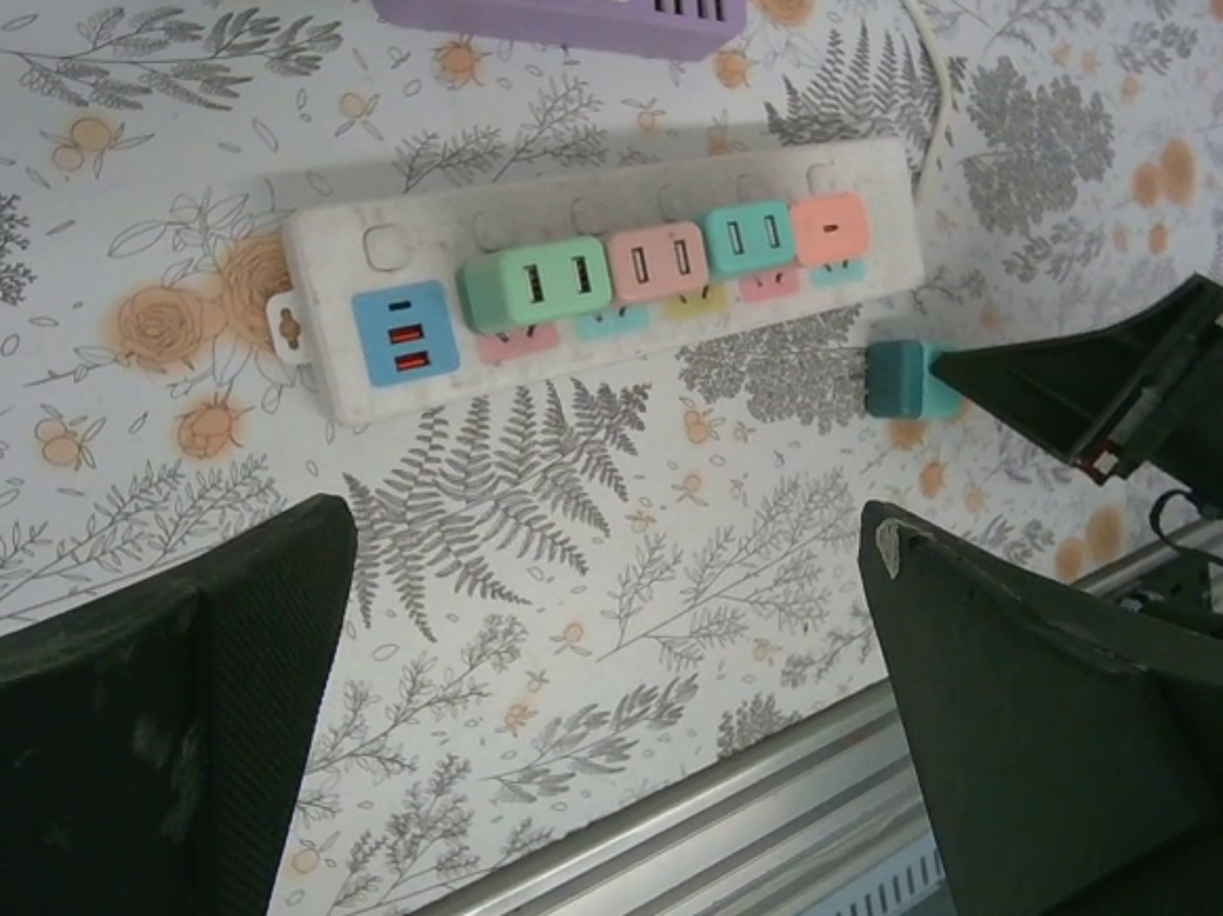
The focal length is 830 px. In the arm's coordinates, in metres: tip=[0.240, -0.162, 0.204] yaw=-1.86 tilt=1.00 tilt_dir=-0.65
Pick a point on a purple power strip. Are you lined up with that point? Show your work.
Purple power strip: pixel (680, 11)
Where the gripper would land if lowered straight down: (369, 475)
Offset right in the picture ~ 0.122 m
Offset up in the picture ~ 0.196 m
Picture right, in the arm's axes = (cos(yaw), sin(yaw)) = (cos(-1.86), sin(-1.86)) = (-0.285, -0.958)
Picture up, in the arm's axes = (-sin(yaw), cos(yaw)) = (0.958, -0.285)
Move = offset right * picture right + offset up * picture up = 0.122 * (-0.285, -0.958) + 0.196 * (0.958, -0.285) = (0.153, -0.173) m
New position = tip + move = (0.240, -0.162) + (0.153, -0.173) = (0.393, -0.335) m
Distance to move = sqrt(0.153**2 + (-0.173)**2) = 0.231 m
Lined up (within 0.02 m)? 0.231 >= 0.02, so no
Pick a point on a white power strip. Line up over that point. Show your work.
White power strip: pixel (348, 251)
Where the gripper would land if lowered straight down: (369, 475)
Offset right in the picture ~ -0.015 m
Offset up in the picture ~ 0.079 m
Picture right, in the arm's axes = (cos(yaw), sin(yaw)) = (cos(-1.86), sin(-1.86)) = (-0.285, -0.958)
Picture up, in the arm's axes = (-sin(yaw), cos(yaw)) = (0.958, -0.285)
Move = offset right * picture right + offset up * picture up = -0.015 * (-0.285, -0.958) + 0.079 * (0.958, -0.285) = (0.080, -0.008) m
New position = tip + move = (0.240, -0.162) + (0.080, -0.008) = (0.320, -0.170) m
Distance to move = sqrt(0.080**2 + (-0.008)**2) = 0.080 m
Already lined up (within 0.02 m)? 0.080 >= 0.02, so no
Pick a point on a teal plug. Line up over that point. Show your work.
Teal plug: pixel (512, 289)
Where the gripper would land if lowered straight down: (369, 475)
Offset right in the picture ~ 0.029 m
Offset up in the picture ~ 0.062 m
Picture right, in the arm's axes = (cos(yaw), sin(yaw)) = (cos(-1.86), sin(-1.86)) = (-0.285, -0.958)
Picture up, in the arm's axes = (-sin(yaw), cos(yaw)) = (0.958, -0.285)
Move = offset right * picture right + offset up * picture up = 0.029 * (-0.285, -0.958) + 0.062 * (0.958, -0.285) = (0.051, -0.045) m
New position = tip + move = (0.240, -0.162) + (0.051, -0.045) = (0.291, -0.207) m
Distance to move = sqrt(0.051**2 + (-0.045)**2) = 0.068 m
Already lined up (within 0.02 m)? 0.068 >= 0.02, so no
